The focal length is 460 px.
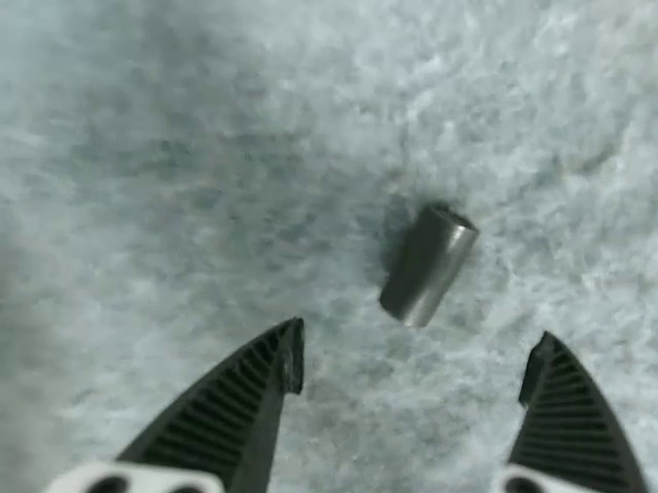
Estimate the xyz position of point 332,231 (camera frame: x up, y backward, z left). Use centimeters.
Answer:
(0.5, -15.5, 0.3)

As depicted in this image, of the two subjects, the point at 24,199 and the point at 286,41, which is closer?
the point at 286,41

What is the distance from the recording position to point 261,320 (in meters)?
0.16

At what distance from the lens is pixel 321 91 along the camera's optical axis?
14.9 cm

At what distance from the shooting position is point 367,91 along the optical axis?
0.15 m

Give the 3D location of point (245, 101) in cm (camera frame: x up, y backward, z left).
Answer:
(4.8, -15.3, 3.2)

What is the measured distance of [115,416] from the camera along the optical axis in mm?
181

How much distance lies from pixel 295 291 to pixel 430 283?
0.05 metres

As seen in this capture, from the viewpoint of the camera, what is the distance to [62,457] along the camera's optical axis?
18.9 centimetres

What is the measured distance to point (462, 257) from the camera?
0.14m

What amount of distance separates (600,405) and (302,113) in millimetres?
114

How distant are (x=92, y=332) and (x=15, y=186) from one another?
0.06 metres

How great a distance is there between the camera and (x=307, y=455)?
0.17m

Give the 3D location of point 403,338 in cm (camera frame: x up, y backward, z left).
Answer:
(-3.1, -15.6, -2.1)

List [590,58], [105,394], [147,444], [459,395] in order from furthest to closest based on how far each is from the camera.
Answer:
[105,394]
[459,395]
[590,58]
[147,444]

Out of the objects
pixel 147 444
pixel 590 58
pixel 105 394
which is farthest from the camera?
pixel 105 394

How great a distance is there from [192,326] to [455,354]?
93 mm

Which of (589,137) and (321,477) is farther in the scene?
(321,477)

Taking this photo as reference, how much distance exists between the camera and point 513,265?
0.479 ft

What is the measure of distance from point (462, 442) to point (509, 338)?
0.132ft

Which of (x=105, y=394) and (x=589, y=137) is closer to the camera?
(x=589, y=137)

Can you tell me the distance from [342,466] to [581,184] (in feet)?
0.41

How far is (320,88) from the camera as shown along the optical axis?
0.15m
